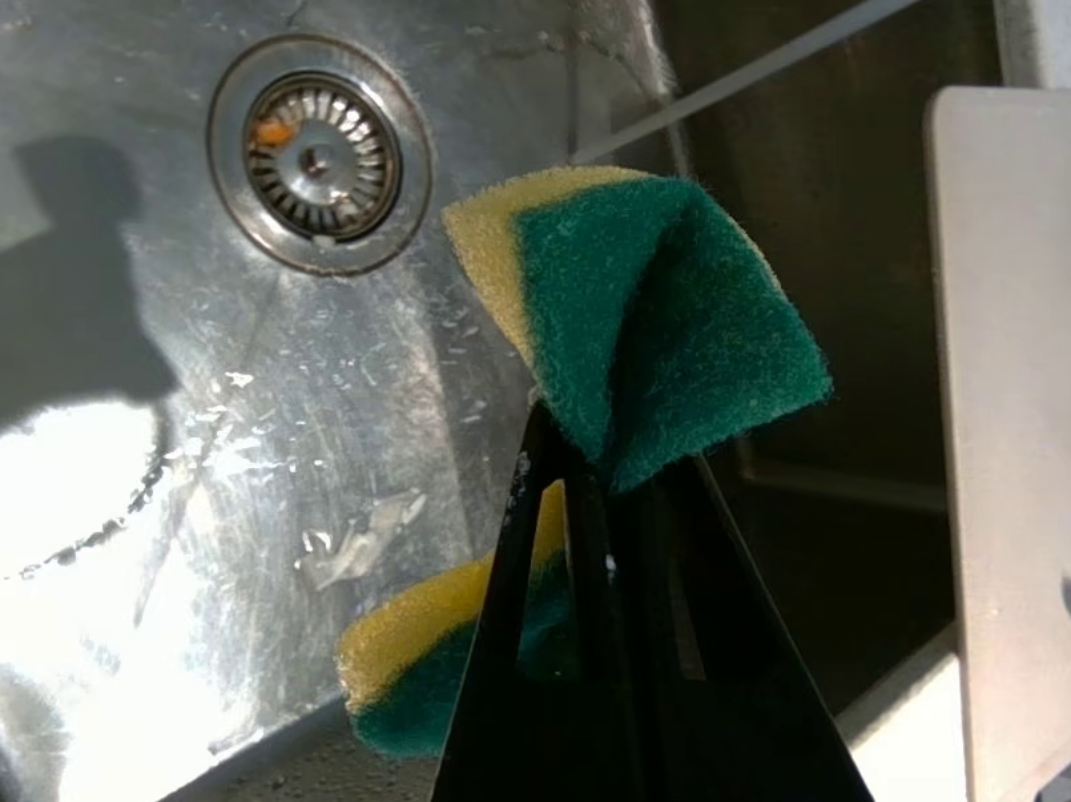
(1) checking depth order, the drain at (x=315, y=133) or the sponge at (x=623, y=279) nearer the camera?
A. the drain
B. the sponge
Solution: B
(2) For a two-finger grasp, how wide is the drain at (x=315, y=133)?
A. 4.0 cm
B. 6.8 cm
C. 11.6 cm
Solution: C
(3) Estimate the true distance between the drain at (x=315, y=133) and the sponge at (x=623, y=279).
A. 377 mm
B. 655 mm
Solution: A
